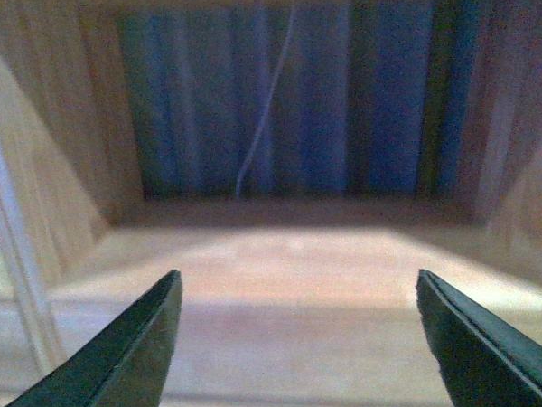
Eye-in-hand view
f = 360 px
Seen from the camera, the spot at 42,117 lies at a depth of 384 millimetres.
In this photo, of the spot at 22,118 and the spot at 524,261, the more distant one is the spot at 524,261.
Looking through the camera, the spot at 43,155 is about 388 millimetres away.
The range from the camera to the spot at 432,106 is 647 millimetres.
